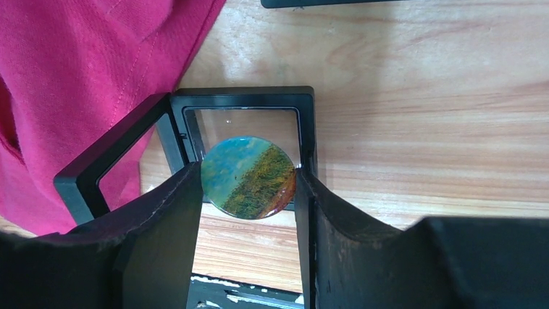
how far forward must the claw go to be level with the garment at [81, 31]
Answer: 0.044m
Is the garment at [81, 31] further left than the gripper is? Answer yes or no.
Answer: yes
